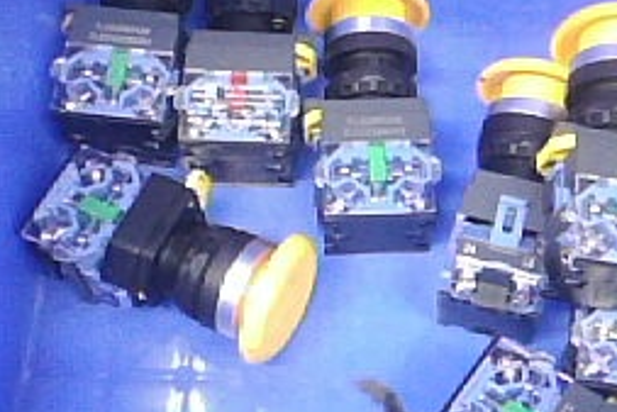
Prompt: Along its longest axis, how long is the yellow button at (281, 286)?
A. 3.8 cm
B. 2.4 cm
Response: A. 3.8 cm

